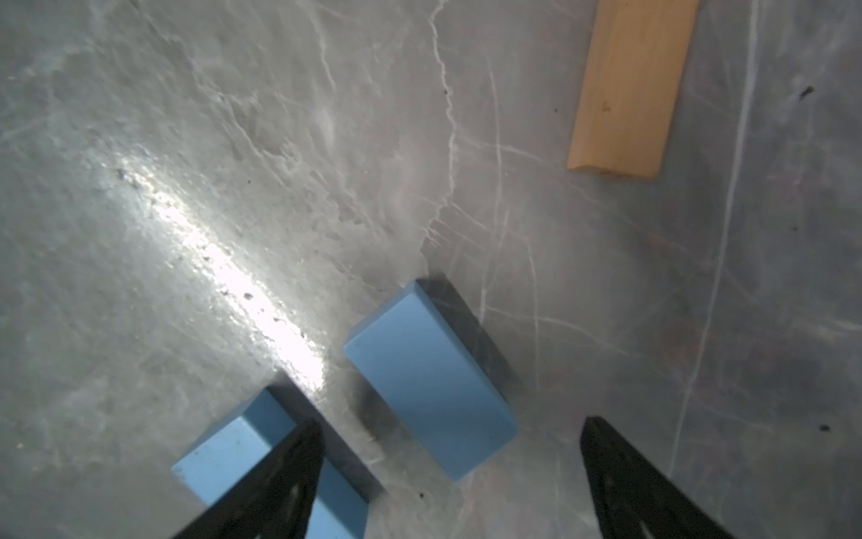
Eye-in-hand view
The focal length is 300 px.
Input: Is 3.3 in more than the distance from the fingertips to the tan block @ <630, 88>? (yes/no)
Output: No
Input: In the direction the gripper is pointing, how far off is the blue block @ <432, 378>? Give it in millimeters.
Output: 9 mm ahead.
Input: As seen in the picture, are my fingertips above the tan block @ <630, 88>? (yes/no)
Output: No.
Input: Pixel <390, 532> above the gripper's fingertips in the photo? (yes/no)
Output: No.
